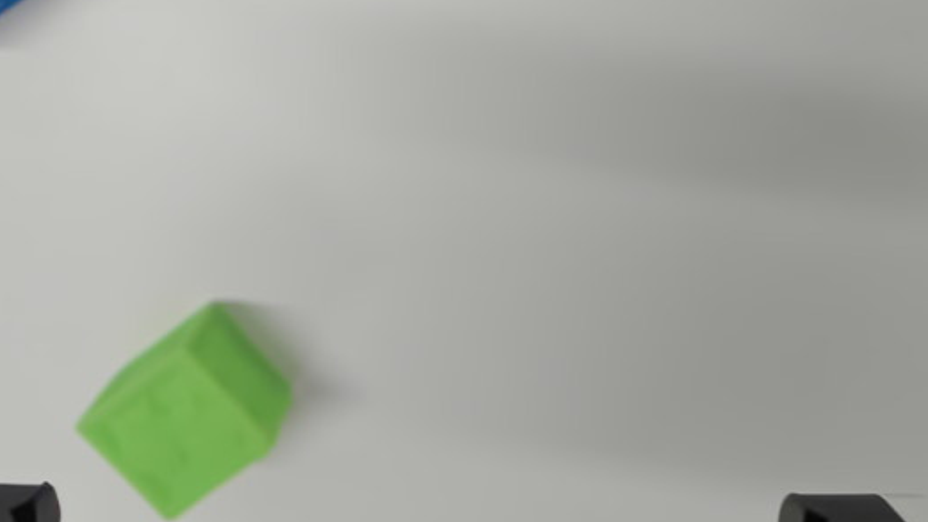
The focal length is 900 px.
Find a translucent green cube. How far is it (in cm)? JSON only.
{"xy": [196, 410], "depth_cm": 34.5}
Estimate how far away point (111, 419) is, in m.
0.345
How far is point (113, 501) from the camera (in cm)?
41.3
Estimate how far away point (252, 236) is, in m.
0.377
